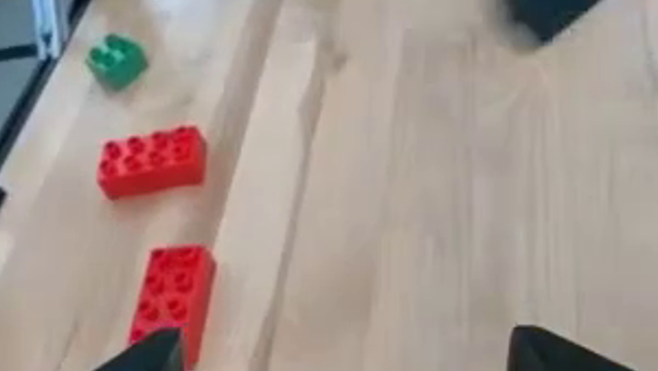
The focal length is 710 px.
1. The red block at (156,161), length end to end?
It measures roughly 0.066 m.
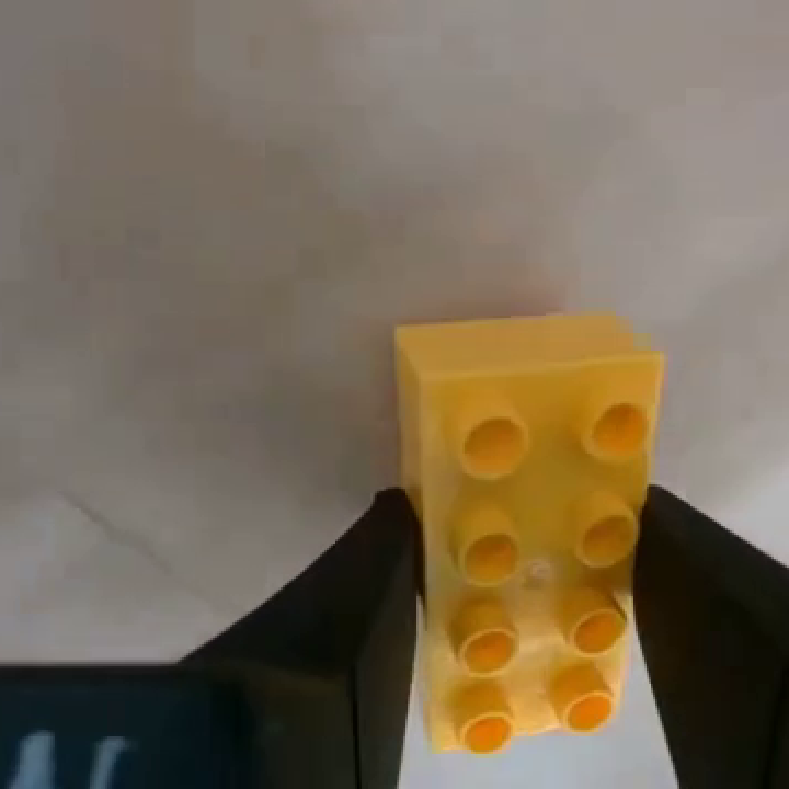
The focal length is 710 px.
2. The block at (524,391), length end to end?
It measures roughly 0.064 m.
